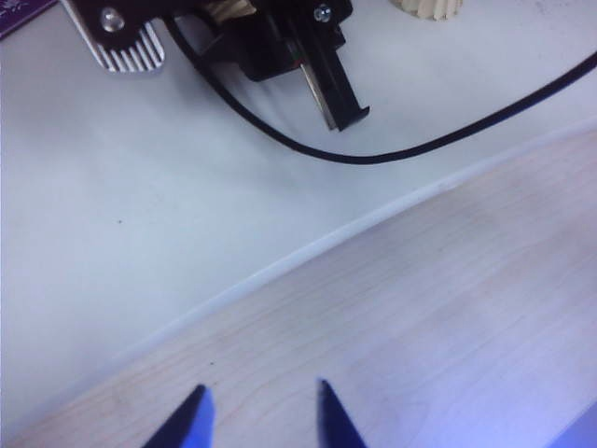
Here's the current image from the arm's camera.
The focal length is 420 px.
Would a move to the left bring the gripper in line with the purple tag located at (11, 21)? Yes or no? yes
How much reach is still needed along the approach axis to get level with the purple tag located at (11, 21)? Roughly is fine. ~21 centimeters
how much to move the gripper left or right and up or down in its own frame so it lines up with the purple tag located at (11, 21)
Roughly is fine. 17 centimeters to the left, 6 centimeters up
